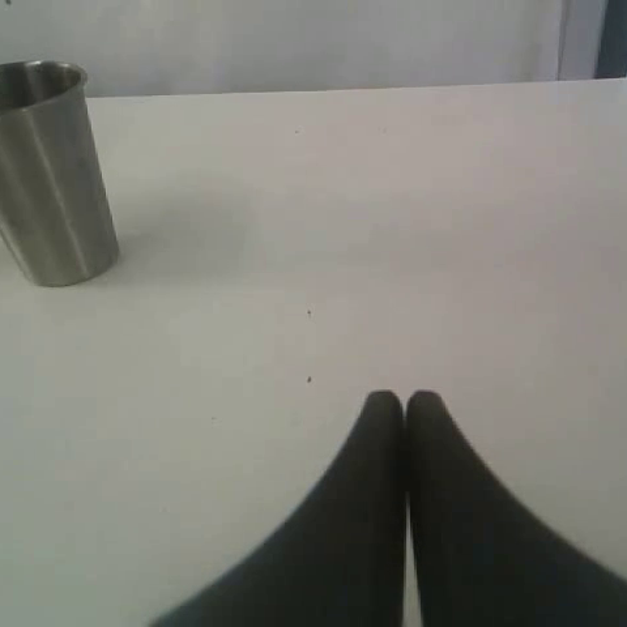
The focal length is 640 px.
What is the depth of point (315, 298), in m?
0.419
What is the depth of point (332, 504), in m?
0.079
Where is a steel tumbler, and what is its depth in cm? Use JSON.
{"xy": [43, 171], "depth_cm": 38.5}
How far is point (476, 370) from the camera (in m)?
0.363
